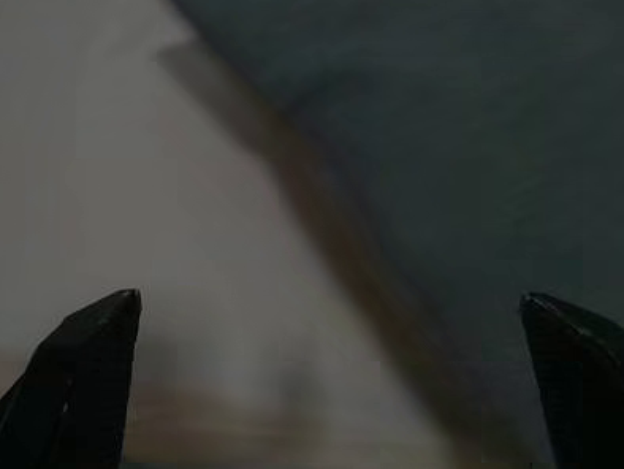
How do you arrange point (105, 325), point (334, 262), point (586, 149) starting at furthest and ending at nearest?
point (334, 262) → point (586, 149) → point (105, 325)

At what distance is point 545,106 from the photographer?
256 mm

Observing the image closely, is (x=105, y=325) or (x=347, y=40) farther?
(x=347, y=40)

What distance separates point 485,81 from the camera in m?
0.262

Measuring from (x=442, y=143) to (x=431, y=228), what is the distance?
0.035 meters

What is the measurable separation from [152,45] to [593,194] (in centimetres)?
27.2

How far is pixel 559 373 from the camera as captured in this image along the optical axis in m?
0.101

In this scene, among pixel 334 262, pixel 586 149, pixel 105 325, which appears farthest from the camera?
pixel 334 262

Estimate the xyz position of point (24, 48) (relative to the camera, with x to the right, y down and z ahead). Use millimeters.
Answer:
(-176, -114, 381)

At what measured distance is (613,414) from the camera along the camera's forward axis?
0.085 metres

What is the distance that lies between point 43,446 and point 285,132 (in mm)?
228

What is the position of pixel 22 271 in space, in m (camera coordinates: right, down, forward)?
(-0.148, 0.019, 0.319)

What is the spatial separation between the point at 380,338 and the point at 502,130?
119 millimetres

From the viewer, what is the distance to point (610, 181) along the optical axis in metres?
0.242

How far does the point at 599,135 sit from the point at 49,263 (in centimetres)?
26.1

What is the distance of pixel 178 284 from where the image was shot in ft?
1.060

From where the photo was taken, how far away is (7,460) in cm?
7.0

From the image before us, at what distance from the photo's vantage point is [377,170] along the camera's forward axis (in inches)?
10.28

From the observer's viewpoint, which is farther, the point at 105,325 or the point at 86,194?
the point at 86,194

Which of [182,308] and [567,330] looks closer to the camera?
[567,330]

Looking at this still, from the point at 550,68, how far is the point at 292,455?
7.95 inches

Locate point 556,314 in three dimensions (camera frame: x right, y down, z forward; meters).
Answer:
(0.039, 0.013, 0.104)

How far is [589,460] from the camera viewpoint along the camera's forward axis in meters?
0.091
